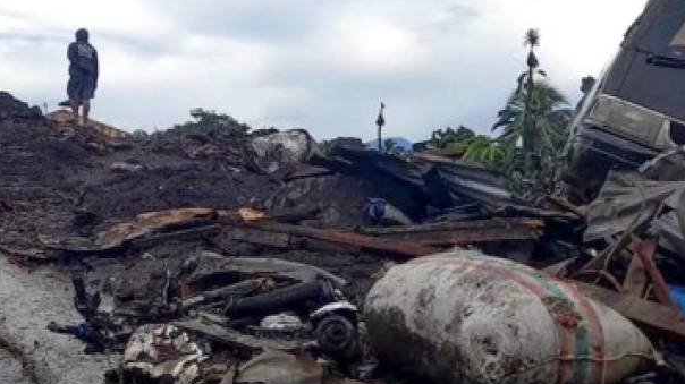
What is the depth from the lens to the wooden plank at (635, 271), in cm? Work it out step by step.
Edge pixels: (636, 247), (625, 293)
Actual size parallel to the image plane ~ 25.4 cm
Size in pixels = sqrt((636 - 625)**2 + (293 - 247)**2) = 47 px
Focal length ~ 720 px
Distance = focal length * actual size / size in pixels = 720 * 25.4 / 47 = 389.1 cm
